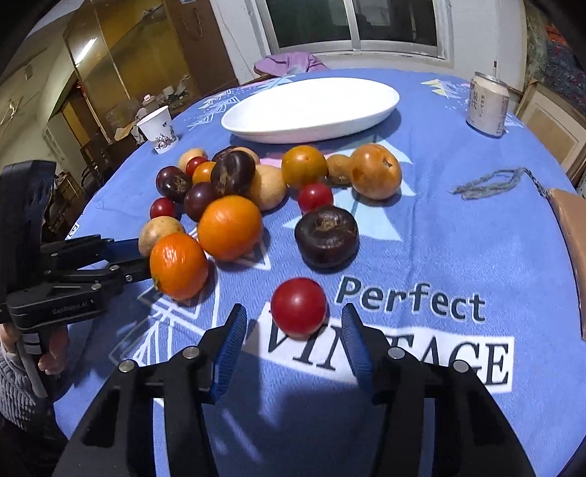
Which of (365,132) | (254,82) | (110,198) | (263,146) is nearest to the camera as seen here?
(365,132)

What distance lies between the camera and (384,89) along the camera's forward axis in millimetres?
277

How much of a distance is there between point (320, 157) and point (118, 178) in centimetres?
44.1

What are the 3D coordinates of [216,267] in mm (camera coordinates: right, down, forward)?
(-58, 22, 168)

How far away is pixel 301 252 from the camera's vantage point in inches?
5.74

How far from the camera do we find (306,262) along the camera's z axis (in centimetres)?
15.3

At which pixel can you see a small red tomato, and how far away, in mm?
[299,306], 110 mm

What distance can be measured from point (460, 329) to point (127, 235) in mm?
333

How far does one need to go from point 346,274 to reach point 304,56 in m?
1.185

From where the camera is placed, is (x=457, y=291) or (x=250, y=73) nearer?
(x=457, y=291)

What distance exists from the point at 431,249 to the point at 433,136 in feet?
0.595

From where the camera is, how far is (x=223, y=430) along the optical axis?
0.089 m

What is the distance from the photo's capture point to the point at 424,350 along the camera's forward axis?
0.310 ft

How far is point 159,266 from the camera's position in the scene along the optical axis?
133mm

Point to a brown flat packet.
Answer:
(575,254)

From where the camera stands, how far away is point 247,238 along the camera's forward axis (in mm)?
148

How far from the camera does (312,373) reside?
10.4 cm

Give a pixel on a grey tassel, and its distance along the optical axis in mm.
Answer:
(487, 187), 157 mm

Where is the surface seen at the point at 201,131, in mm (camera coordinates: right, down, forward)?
(-183, -216, 398)

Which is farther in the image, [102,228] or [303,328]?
[102,228]
